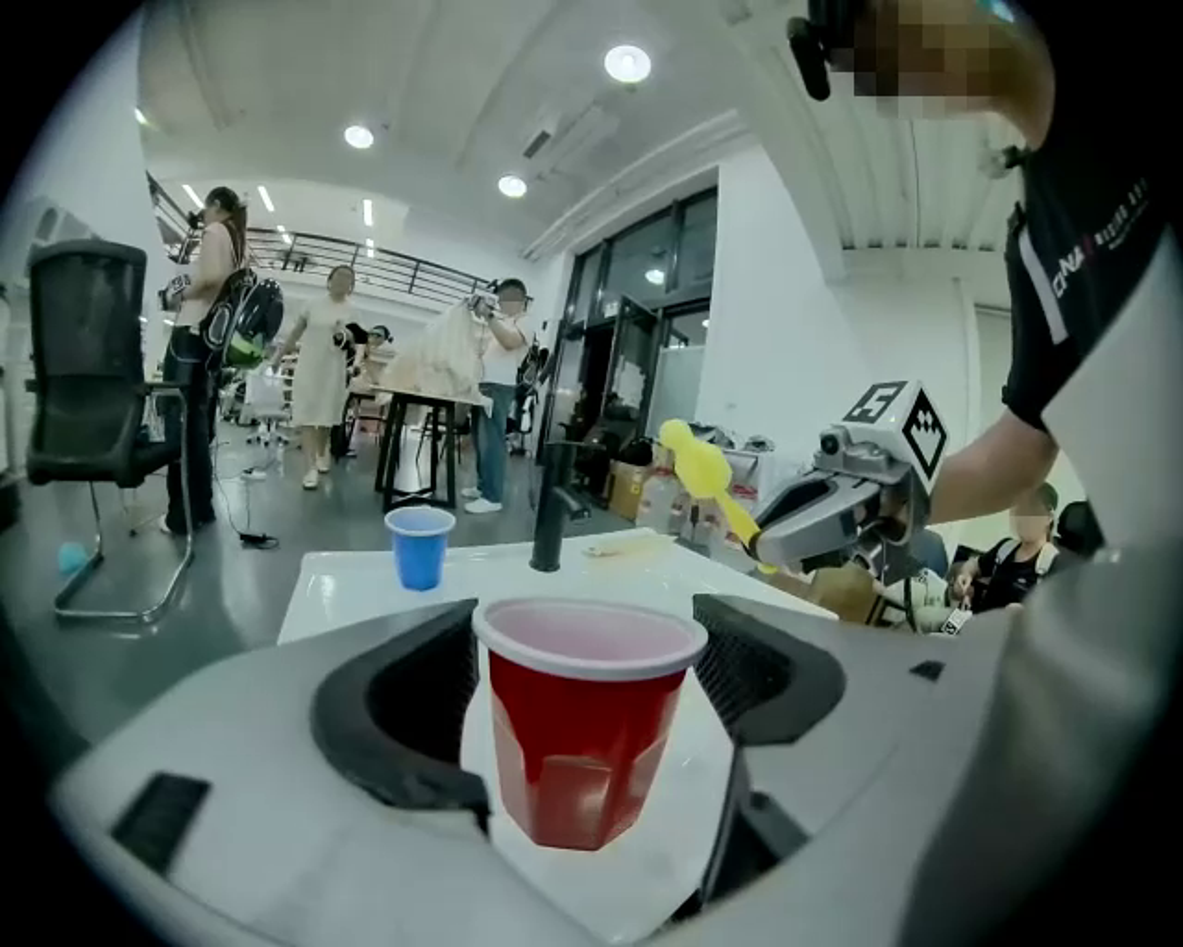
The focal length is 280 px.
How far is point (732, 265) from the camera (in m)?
2.362
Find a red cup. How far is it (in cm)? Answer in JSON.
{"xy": [586, 720], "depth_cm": 4.7}
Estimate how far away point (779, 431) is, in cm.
211.6
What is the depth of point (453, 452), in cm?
172.1
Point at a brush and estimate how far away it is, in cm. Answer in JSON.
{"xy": [703, 479], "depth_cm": 16.9}
